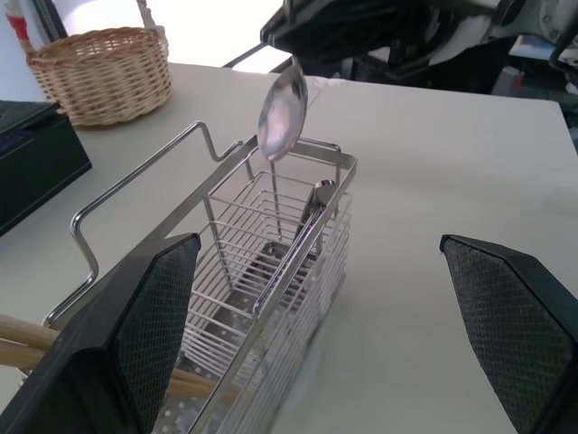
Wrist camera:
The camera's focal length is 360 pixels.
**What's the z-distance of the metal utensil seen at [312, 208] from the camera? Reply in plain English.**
8.0 inches.

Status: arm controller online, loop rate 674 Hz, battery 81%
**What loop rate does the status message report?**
The reported loop rate is 674 Hz.

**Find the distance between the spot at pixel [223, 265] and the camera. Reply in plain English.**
Roughly 11.4 inches from the viewpoint.

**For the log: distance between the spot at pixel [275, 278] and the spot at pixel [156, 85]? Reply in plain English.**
That's roughly 19.2 inches.

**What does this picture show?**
A spoon hangs from a dark gripper above a wire basket on a pale table, with a woven basket and a black box nearby.

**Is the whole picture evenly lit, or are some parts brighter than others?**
Some parts are brighter, with strong light near the top left and darker areas at the upper right.

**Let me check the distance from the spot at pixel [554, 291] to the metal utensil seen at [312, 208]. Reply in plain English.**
About 5.7 inches apart.

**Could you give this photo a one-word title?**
Cutlery

